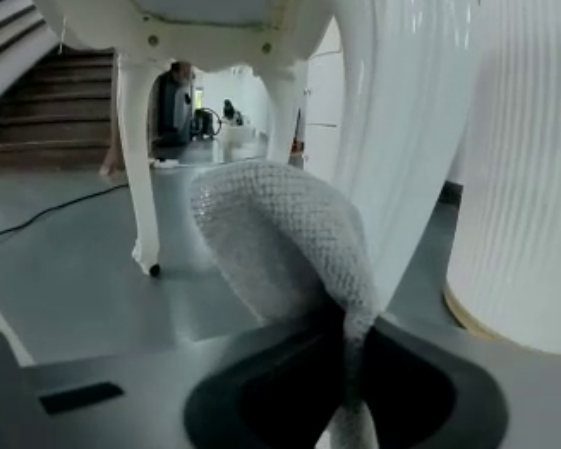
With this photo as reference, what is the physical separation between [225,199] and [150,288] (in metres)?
0.398

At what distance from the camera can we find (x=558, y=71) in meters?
0.122

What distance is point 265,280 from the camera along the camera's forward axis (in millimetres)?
108

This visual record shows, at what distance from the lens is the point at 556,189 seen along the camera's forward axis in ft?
0.498

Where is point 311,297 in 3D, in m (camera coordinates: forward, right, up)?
(0.105, 0.012, -0.030)

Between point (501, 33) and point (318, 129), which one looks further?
point (318, 129)

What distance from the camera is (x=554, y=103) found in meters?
0.135

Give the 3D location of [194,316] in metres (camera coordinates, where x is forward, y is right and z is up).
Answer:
(0.362, -0.120, -0.126)

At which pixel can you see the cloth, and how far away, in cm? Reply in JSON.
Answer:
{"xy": [285, 230], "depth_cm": 9.0}

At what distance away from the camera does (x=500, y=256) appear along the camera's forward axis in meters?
0.224

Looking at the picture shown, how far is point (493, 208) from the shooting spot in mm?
231

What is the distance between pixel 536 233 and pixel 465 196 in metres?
0.131

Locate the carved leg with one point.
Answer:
(400, 62)

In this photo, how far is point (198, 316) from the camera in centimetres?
36.3

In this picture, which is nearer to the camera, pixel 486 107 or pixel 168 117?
pixel 486 107

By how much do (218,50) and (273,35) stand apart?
0.281 ft

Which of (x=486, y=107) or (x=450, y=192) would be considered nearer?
(x=486, y=107)

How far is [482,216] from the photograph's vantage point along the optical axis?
252mm

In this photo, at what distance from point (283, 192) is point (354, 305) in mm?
47
